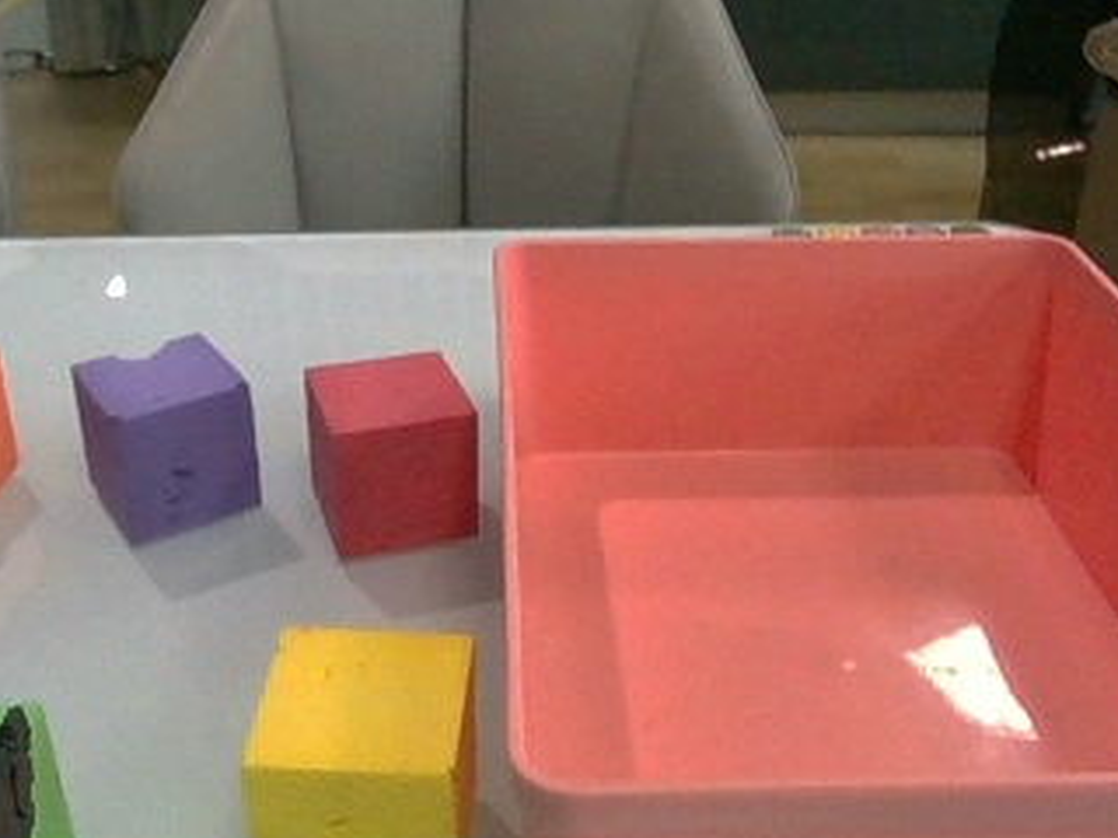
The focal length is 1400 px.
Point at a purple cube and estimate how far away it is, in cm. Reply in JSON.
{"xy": [169, 434], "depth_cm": 56.3}
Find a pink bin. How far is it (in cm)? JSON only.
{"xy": [899, 546], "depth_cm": 56.8}
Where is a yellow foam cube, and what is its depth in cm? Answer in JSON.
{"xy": [361, 731], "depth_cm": 39.0}
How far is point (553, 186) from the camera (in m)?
1.06
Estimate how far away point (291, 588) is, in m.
0.56
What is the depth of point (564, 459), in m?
0.63
